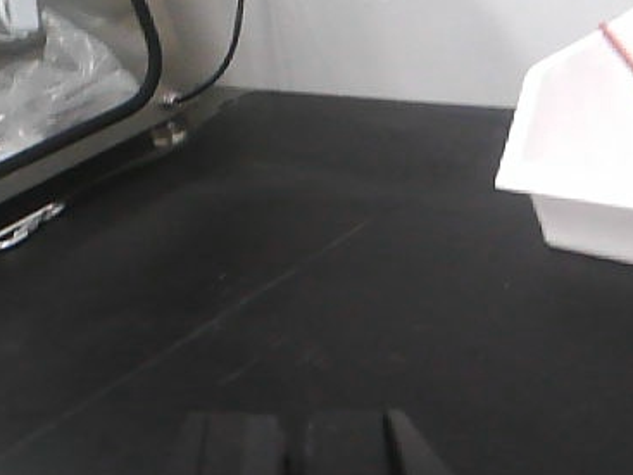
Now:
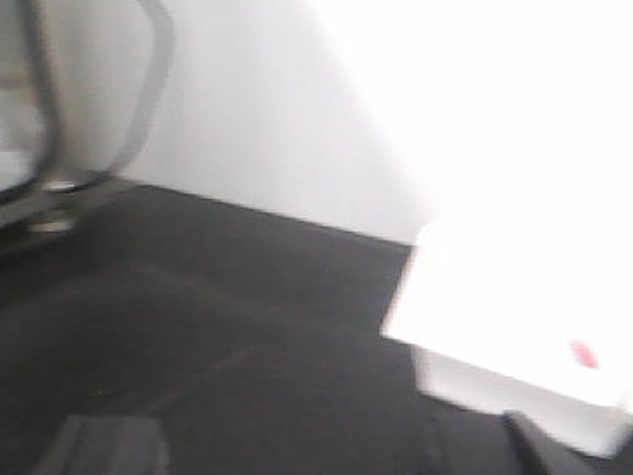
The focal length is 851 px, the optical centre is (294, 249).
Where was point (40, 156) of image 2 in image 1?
[147, 72]
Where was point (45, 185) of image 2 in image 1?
[156, 99]
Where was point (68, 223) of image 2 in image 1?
[180, 136]
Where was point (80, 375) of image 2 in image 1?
[202, 264]
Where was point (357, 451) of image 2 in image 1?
[474, 301]
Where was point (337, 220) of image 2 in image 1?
[445, 95]
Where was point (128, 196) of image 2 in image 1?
[236, 104]
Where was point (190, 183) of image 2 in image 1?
[297, 83]
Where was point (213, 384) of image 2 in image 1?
[328, 257]
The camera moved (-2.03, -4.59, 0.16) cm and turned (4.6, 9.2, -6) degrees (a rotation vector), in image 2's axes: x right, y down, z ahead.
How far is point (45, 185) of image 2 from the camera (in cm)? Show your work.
Match in image 1: (156, 99)
Lens distortion: small
Corrected for the turn = (156, 99) rotated by (-4.6, -9.2, 6) degrees = (27, 143)
Shift in y = 143 - 185 = -42 px
Pixels from centre = 143 - 249 = -106 px
Depth = (focal length * move down - pixels from centre * move ahead) / shift = (851 * (-4.59) - (-106) * 0.16) / (-42) = (-3906.09 - (-16.96)) / (-42) = -3889.13 / (-42) = 92.6 cm
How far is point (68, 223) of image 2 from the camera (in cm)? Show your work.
Match in image 1: (180, 136)
Lens distortion: small
Corrected for the turn = (180, 136) rotated by (-4.6, -9.2, 6) degrees = (48, 183)
Shift in y = 183 - 223 = -40 px
Pixels from centre = 183 - 249 = -66 px
Depth = (focal length * move down - pixels from centre * move ahead) / shift = (851 * (-4.59) - (-66) * 0.16) / (-40) = (-3906.09 - (-10.56)) / (-40) = -3895.53 / (-40) = 97.4 cm
